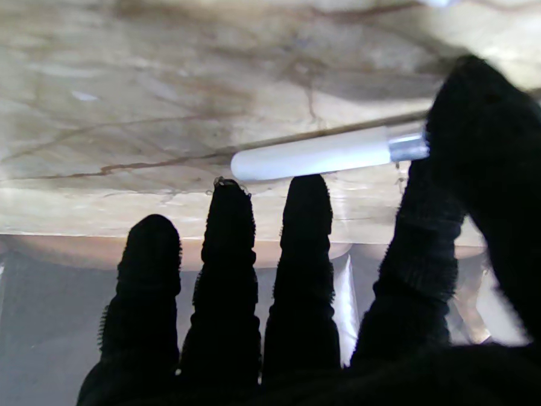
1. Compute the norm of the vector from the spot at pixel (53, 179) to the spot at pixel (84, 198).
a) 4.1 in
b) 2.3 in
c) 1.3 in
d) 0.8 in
c
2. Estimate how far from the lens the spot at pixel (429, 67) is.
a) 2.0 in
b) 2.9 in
b
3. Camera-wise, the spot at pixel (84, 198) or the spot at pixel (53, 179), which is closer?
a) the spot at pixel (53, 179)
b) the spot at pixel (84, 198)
a
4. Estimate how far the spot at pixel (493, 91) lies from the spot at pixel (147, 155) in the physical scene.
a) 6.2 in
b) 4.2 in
b
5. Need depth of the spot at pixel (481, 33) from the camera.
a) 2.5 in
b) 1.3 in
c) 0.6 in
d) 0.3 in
a
